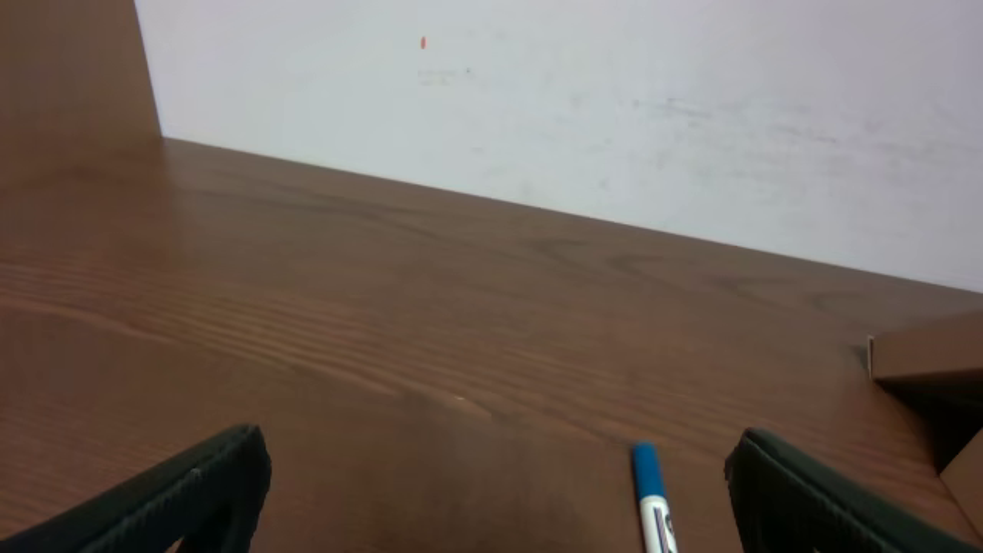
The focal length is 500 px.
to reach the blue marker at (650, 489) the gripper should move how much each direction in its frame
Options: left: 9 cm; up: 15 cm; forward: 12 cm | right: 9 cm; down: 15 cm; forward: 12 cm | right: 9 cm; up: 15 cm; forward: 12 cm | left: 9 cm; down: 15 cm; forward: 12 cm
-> right: 9 cm; down: 15 cm; forward: 12 cm
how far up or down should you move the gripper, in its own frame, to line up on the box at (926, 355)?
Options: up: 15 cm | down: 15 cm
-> down: 15 cm
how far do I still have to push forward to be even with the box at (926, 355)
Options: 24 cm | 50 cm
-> 24 cm
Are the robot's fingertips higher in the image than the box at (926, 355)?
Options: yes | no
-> no
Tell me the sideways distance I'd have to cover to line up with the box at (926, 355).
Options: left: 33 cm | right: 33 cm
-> right: 33 cm
